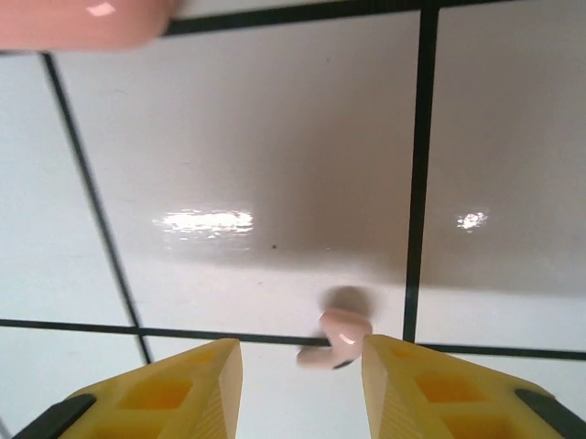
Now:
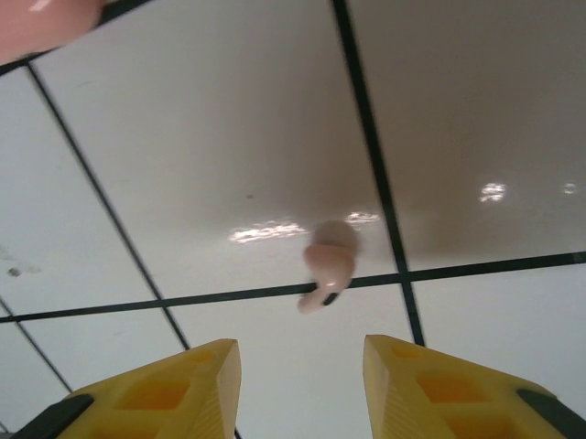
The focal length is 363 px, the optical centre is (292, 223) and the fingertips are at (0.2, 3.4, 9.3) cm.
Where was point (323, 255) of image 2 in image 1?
[339, 318]
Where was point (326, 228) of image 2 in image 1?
[345, 292]
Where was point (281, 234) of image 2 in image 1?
[295, 288]
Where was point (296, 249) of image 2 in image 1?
[308, 305]
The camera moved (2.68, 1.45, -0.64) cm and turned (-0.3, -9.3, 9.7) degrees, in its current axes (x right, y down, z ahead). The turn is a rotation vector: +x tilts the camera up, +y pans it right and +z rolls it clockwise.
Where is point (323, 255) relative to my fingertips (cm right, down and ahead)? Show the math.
Match in image 1: (339, 318)
Lens distortion: small
Without the rotation = (339, 318) rotated by (0.3, 9.3, -9.7) degrees = (416, 305)
Parallax in x = 416 − 323 = 93 px
Pixels from centre = 416 − 292 = 124 px
Depth = (focal length × move right − pixels from centre × move ahead) / parallax = (363 × 2.68 − 124 × (-0.64)) / 93 = (972.84 − (-79.36)) / 93 = 1052.2 / 93 = 11.3 cm
Right of the camera = (x − centre x) × depth / focal length = (323 − 292) × 11.3 / 363 = 1.0 cm
Down from the camera = (y − centre y) × depth / focal length = (255 − 223) × 11.3 / 363 = 1.0 cm
From the fingertips = (right, down, depth) − fingertips = (1.0, 1.0, 11.3) − (0.2, 3.4, 9.3) = (0.8, -2.4, 2.0) cm
Is that point where the fingertips would close? no
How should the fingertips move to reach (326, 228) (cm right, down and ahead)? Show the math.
Match in image 1: (345, 292)
Lens distortion: small
Without the rotation = (345, 292) rotated by (0.3, 9.3, -9.7) degrees = (418, 277)
Parallax in x = 418 − 326 = 92 px
Pixels from centre = 418 − 292 = 126 px
Depth = (focal length × move right − pixels from centre × move ahead) / parallax = (363 × 2.68 − 126 × (-0.64)) / 92 = (972.84 − (-80.64)) / 92 = 1053.48 / 92 = 11.5 cm
Right of the camera = (x − centre x) × depth / focal length = (326 − 292) × 11.5 / 363 = 1.1 cm
Down from the camera = (y − centre y) × depth / focal length = (228 − 223) × 11.5 / 363 = 0.2 cm
From the fingertips = (right, down, depth) − fingertips = (1.1, 0.2, 11.5) − (0.2, 3.4, 9.3) = (0.9, -3.2, 2.2) cm
Is that point where the fingertips would close? no
